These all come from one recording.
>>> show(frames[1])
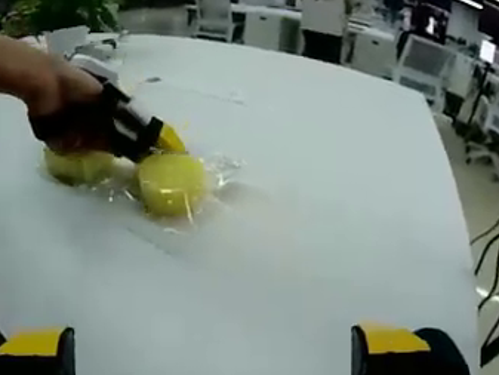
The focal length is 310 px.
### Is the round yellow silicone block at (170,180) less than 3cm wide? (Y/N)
N.

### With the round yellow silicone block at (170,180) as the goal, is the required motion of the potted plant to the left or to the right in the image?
Right.

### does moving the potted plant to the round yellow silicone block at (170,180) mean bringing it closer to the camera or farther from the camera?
Closer.

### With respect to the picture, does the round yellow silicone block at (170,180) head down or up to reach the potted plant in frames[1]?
Up.

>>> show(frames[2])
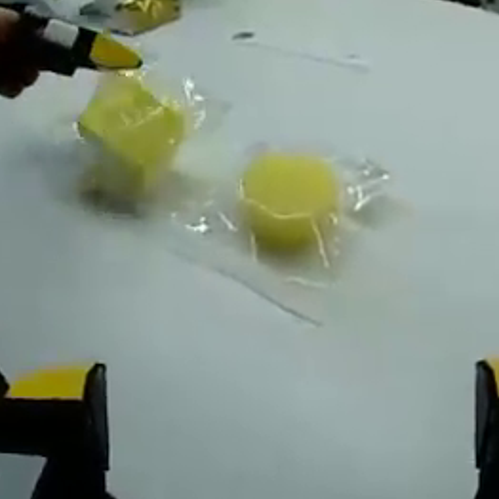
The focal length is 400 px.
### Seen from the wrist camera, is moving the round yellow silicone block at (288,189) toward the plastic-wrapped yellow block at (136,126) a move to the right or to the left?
Left.

